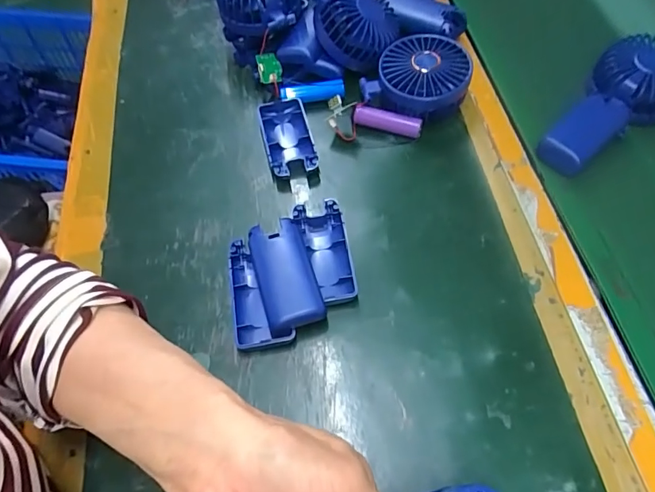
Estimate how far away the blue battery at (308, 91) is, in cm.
45.9
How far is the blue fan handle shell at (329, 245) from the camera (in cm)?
37.7
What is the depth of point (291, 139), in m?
0.42
